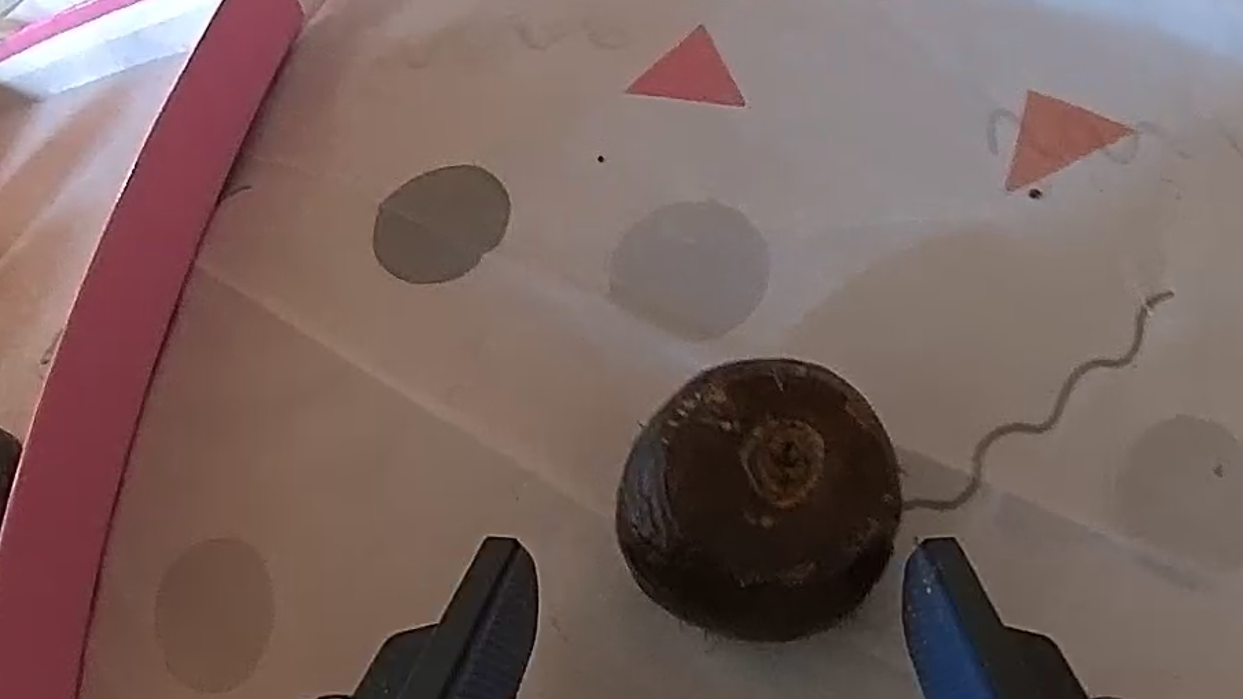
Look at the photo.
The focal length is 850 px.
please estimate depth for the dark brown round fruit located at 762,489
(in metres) about 0.119 metres
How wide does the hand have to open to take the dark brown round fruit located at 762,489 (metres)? about 0.041 metres
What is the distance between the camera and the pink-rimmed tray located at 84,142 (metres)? about 0.213 metres
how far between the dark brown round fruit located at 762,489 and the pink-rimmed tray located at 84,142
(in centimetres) about 24.6 centimetres
